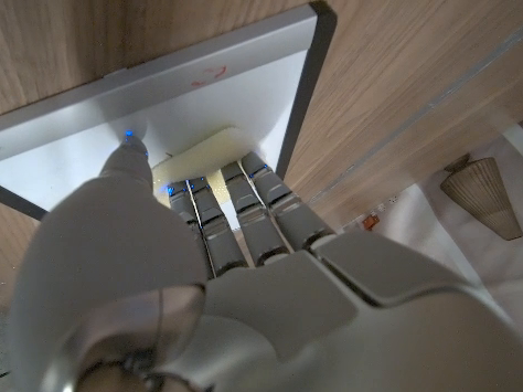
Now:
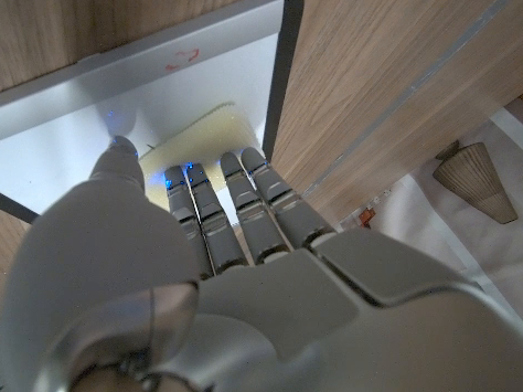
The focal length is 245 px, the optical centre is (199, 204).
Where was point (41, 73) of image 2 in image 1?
[67, 86]
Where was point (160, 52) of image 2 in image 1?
[187, 69]
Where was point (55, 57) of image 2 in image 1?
[82, 72]
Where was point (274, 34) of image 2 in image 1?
[303, 51]
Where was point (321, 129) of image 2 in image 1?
[336, 141]
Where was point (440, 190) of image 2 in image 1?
[447, 202]
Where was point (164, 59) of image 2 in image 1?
[191, 76]
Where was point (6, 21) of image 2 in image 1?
[37, 37]
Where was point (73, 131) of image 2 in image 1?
[93, 142]
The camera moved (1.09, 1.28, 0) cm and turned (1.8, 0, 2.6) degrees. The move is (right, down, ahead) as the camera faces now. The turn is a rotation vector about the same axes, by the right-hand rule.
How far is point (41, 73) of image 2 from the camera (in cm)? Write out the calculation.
In image 1: (67, 86)
Lens distortion: small, but non-square pixels can throw off triangulation
Depth: about 11.6 cm
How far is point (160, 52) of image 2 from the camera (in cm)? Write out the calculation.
In image 1: (187, 69)
Lens distortion: small, but non-square pixels can throw off triangulation
Depth: about 12.1 cm
